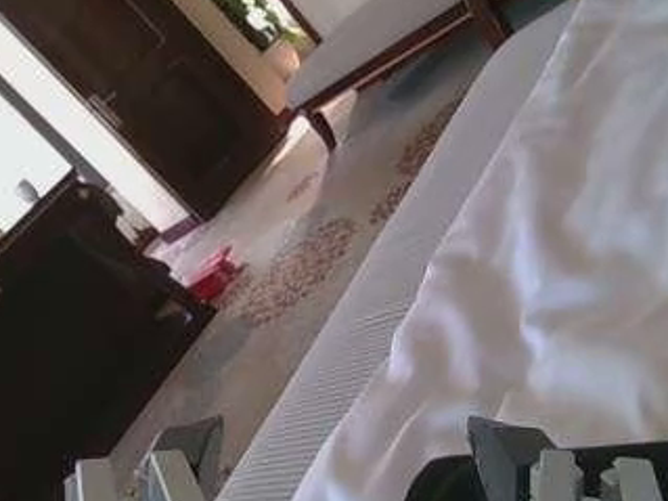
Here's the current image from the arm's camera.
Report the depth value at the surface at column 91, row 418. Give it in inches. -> I'd say 124.8 inches.
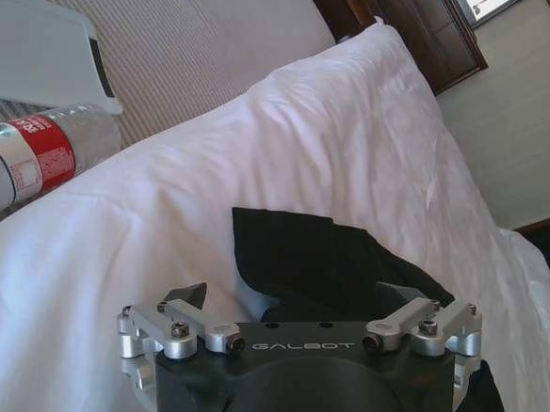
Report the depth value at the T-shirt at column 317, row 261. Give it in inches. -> I'd say 12.4 inches.
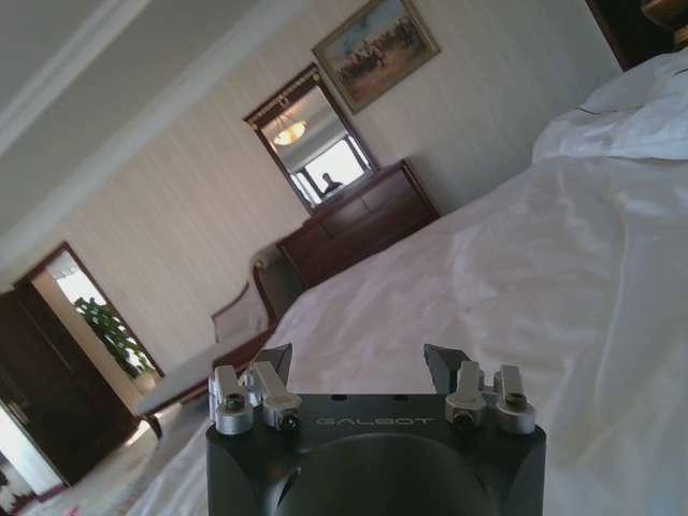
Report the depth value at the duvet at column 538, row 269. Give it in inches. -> I'd say 23.8 inches.
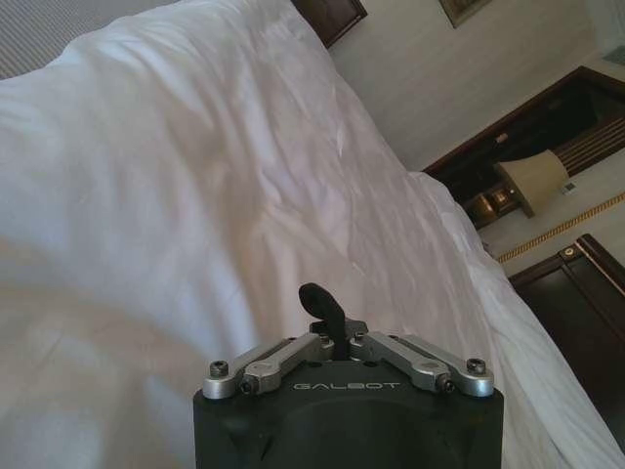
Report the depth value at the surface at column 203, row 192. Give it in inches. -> I'd say 9.9 inches.
